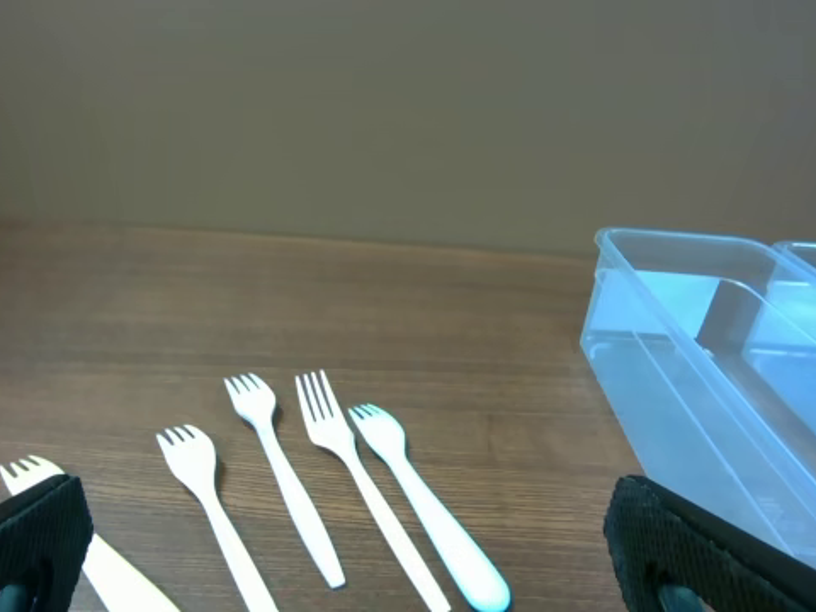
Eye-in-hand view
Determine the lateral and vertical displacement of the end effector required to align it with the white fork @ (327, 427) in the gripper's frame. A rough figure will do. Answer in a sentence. Move the gripper 1 inch left and 6 inches down.
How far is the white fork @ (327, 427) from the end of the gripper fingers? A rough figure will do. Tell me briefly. roughly 10 inches
